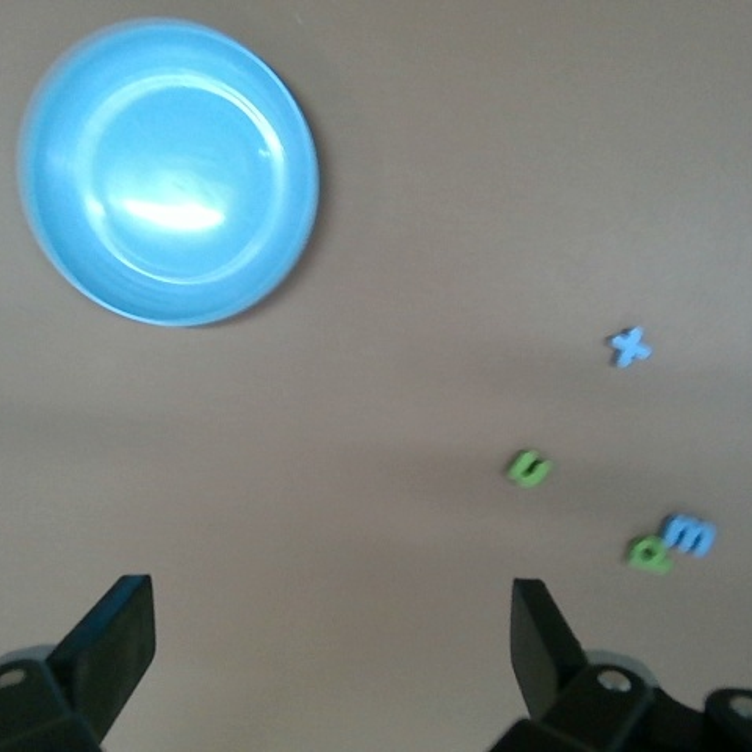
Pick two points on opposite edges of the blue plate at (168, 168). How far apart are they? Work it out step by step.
Physical span ≈ 20.1 cm
Edges: (19, 173), (317, 173)
Span in the image = 317 − 19 = 298 px
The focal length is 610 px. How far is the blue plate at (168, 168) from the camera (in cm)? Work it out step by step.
Distance = focal length × physical span / span in the image = 610 × 20.1 / 298 = 41.1 cm
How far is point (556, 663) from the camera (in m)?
0.114
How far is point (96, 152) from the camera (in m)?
0.423
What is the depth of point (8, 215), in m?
0.434
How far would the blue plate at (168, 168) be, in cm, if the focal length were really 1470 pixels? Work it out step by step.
Distance = focal length × physical span / span in the image = 1470 × 20.1 / 298 = 99.2 cm
